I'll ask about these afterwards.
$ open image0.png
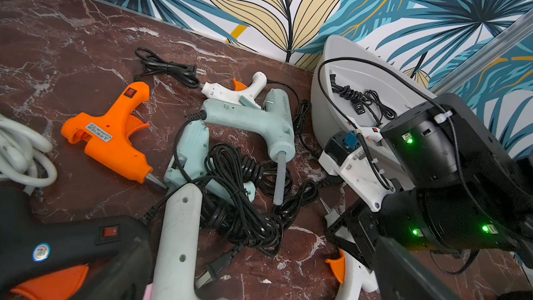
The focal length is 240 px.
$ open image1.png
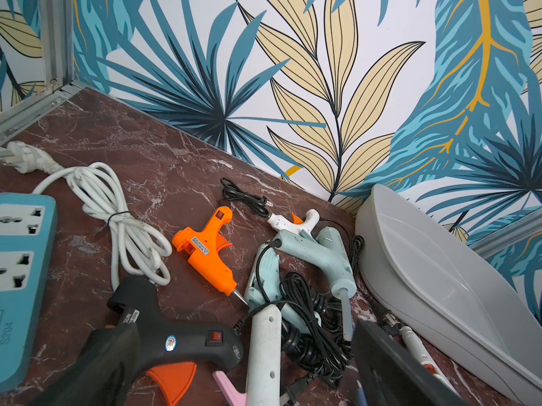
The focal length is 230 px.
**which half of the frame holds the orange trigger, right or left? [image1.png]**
Left.

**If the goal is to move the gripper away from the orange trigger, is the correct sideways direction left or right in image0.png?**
Right.

